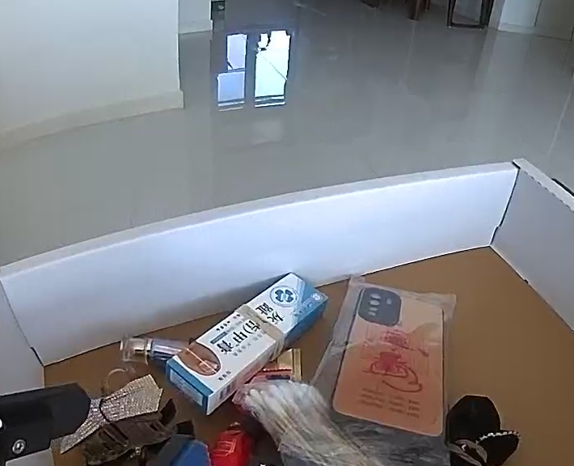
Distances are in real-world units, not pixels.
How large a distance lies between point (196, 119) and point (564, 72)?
2.402m

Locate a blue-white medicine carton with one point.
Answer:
(246, 341)

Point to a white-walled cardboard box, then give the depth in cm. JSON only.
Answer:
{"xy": [261, 249], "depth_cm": 39.0}

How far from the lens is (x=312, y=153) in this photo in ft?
6.101

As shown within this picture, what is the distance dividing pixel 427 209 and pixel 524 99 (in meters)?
2.352

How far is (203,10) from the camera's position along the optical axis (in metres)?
3.136

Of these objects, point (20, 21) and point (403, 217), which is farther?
point (20, 21)

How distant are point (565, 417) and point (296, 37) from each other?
10.197 feet

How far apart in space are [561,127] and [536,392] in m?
2.242

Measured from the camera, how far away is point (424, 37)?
319.5cm

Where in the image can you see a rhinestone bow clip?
[123, 413]

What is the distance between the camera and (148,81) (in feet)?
7.223

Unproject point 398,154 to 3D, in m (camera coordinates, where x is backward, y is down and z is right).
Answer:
(-1.853, -0.305, 0.413)

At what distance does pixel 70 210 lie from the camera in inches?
66.86

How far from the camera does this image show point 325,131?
199.8 cm

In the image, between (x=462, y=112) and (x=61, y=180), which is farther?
(x=462, y=112)

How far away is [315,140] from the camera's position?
194.4cm

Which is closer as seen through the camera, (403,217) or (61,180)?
(403,217)

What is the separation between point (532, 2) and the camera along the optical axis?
3.491 metres

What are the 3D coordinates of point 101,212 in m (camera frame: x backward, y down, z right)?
(-1.668, -0.087, -0.655)

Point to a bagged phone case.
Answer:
(386, 366)
